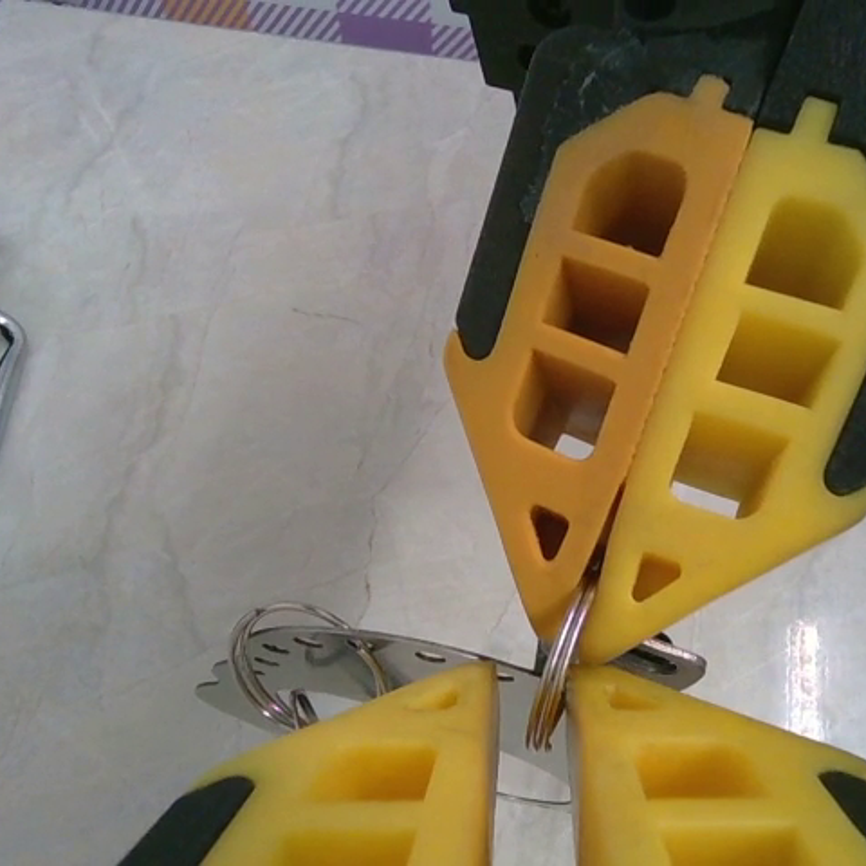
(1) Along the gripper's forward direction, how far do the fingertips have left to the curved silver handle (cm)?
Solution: 26.3 cm
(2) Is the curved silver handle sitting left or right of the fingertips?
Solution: Left
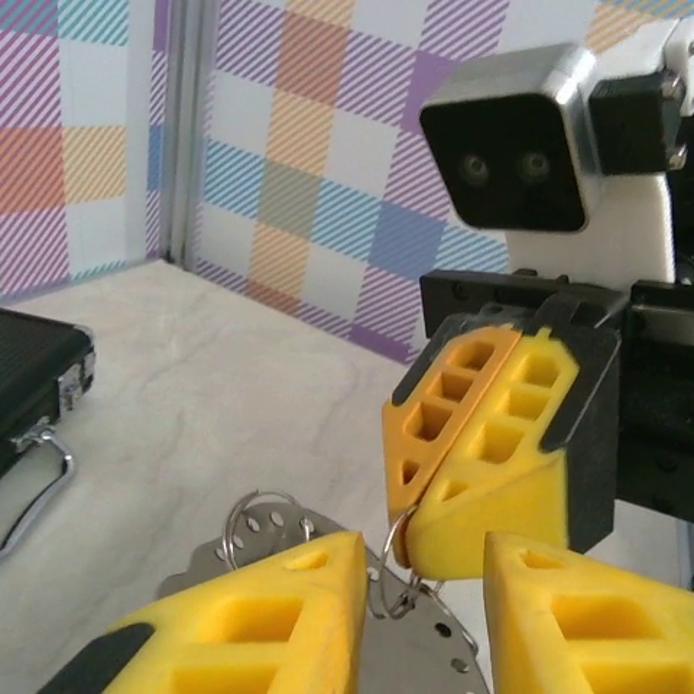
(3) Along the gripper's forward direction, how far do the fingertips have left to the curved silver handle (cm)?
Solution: 27.0 cm
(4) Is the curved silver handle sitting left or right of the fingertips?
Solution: Left
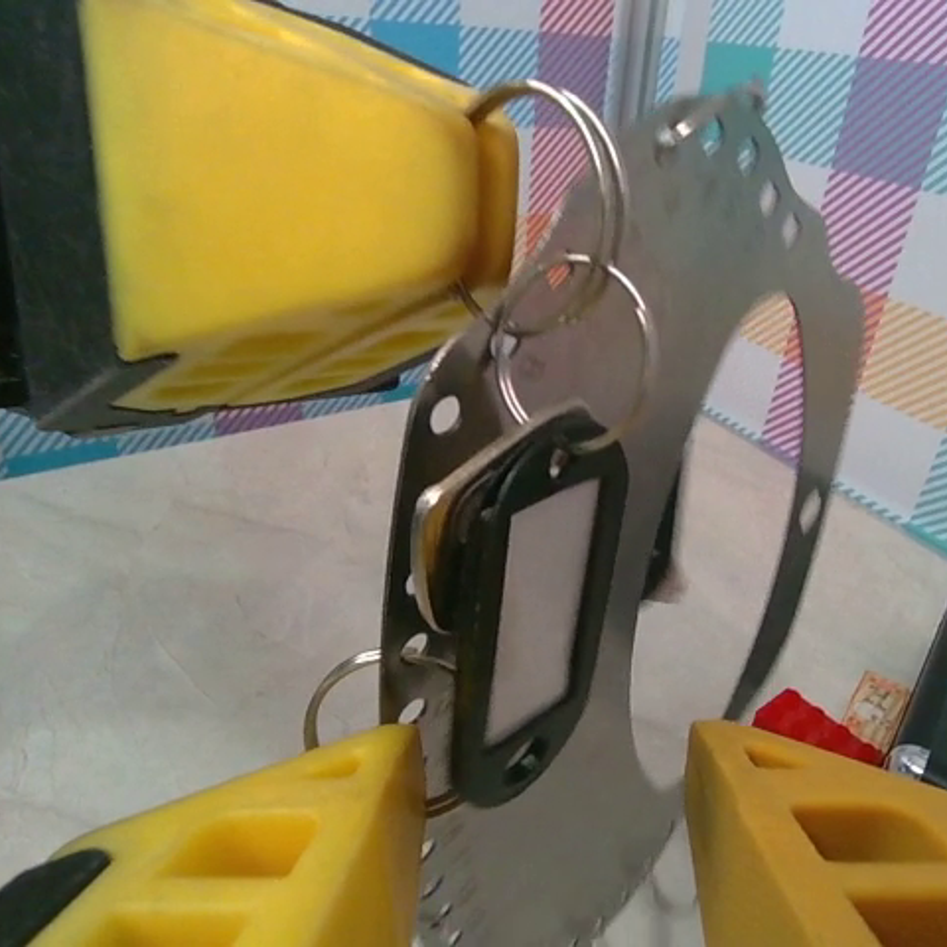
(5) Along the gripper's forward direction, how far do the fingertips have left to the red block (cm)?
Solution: 26.1 cm
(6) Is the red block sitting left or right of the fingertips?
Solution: Right
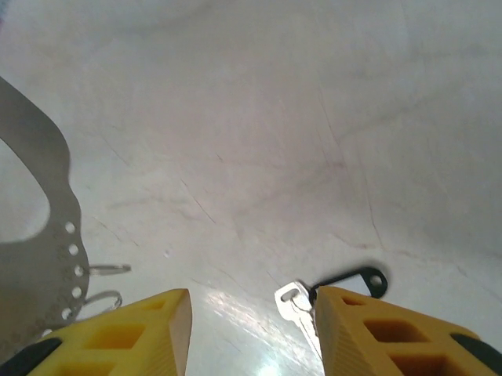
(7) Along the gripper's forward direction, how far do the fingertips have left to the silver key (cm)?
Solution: 8.5 cm
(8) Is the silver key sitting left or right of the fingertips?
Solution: Right
